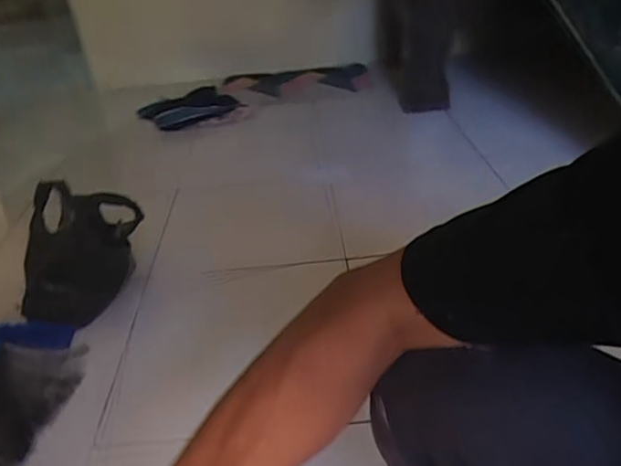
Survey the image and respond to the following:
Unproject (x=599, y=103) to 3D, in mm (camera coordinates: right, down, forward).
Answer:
(756, -338, 1472)

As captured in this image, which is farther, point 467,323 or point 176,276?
point 176,276

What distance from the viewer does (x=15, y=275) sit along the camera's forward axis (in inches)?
40.05

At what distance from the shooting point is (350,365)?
1.090 feet

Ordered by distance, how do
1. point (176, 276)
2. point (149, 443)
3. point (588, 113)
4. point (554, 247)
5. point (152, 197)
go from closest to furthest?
1. point (554, 247)
2. point (149, 443)
3. point (176, 276)
4. point (152, 197)
5. point (588, 113)

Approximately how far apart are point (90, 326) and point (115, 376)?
4.74 inches

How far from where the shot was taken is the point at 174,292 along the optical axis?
103.4 cm

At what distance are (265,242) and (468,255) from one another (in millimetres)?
1111

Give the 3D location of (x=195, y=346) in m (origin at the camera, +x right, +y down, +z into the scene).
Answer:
(-0.207, 0.205, 0.990)

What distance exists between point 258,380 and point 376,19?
1.540 m

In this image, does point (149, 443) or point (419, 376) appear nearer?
point (419, 376)

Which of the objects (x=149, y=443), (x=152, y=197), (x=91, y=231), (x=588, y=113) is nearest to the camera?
(x=149, y=443)

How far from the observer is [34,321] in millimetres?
925

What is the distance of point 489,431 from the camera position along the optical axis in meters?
0.326

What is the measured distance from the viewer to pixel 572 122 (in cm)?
148.5

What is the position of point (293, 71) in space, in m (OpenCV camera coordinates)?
(-0.055, -0.521, 1.787)

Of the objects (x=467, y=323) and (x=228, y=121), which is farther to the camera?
(x=228, y=121)

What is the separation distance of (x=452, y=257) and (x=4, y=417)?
0.696 m

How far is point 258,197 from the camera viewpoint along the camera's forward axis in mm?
1301

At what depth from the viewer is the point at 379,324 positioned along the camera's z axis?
33.7 centimetres

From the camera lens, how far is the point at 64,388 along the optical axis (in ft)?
2.724

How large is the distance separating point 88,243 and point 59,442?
1.042ft

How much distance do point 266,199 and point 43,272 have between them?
0.548m
